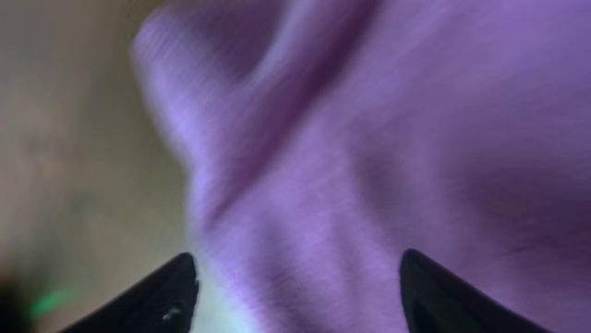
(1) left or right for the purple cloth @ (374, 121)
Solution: Right.
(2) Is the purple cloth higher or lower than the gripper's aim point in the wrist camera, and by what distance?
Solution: Up: 3.0 cm.
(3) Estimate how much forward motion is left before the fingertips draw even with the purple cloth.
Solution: About 7.0 cm.
